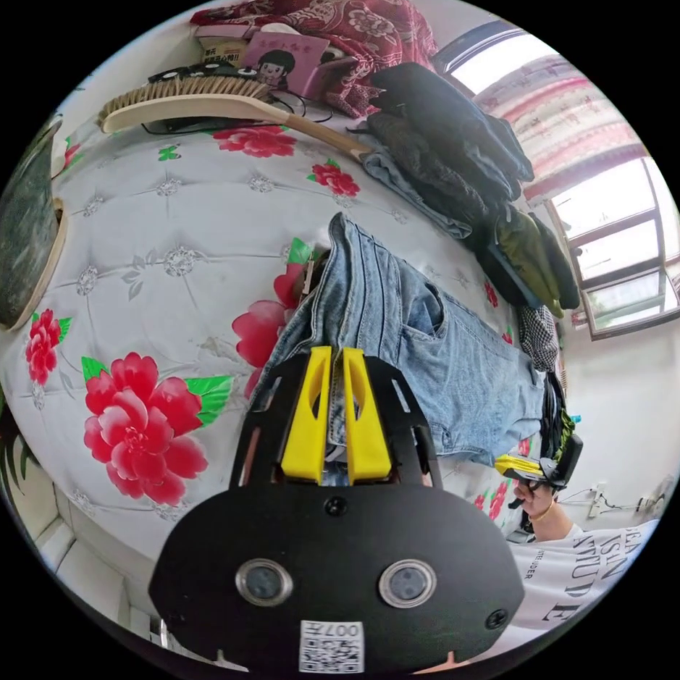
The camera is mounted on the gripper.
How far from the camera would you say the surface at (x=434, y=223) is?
42.9 centimeters.
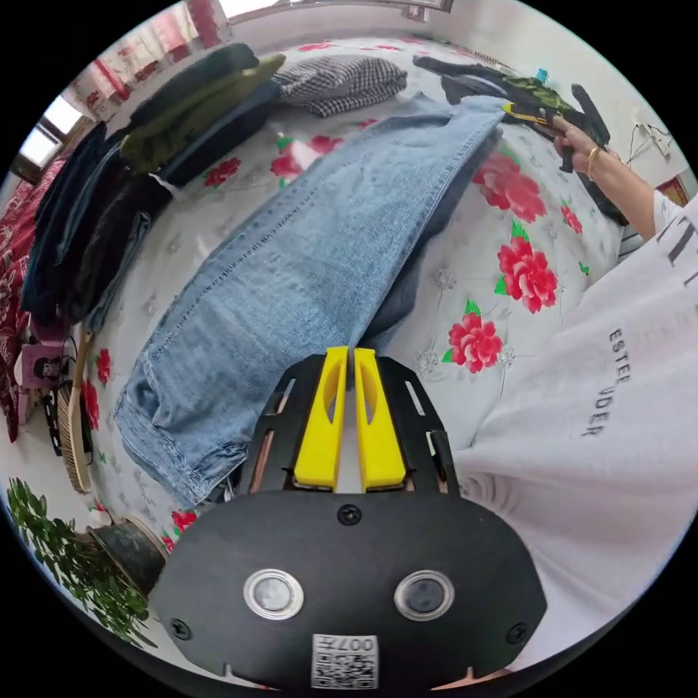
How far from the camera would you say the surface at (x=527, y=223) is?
32.7 centimeters.
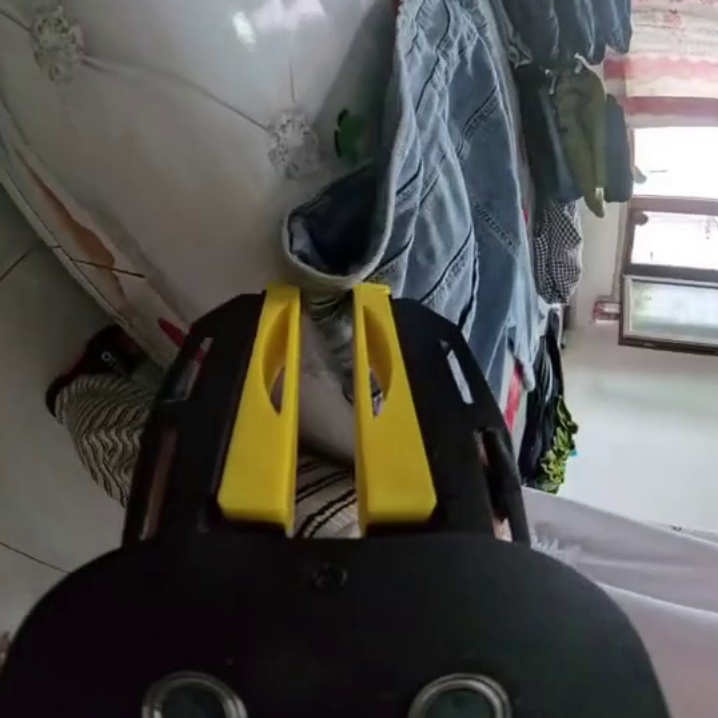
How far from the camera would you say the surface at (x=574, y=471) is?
259.1 centimeters.
